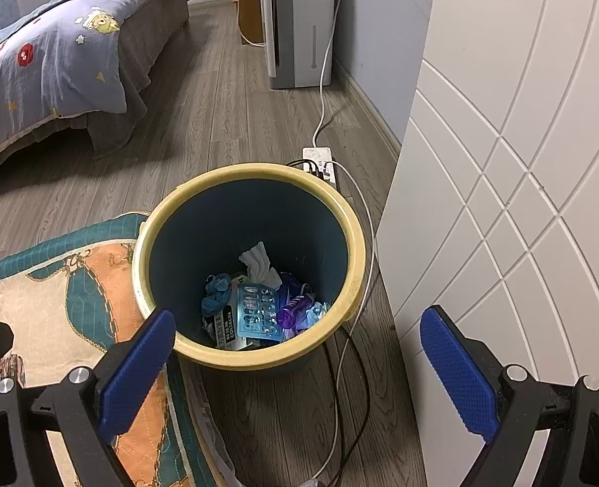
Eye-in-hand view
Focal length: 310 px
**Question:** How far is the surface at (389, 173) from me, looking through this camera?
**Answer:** 77.8 cm

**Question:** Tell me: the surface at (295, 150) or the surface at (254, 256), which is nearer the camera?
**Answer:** the surface at (254, 256)

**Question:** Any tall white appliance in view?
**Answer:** yes

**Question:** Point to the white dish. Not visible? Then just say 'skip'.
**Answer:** skip

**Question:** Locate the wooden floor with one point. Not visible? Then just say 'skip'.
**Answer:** (212, 111)

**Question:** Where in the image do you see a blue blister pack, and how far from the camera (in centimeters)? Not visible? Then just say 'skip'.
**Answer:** (258, 312), 44.2 cm

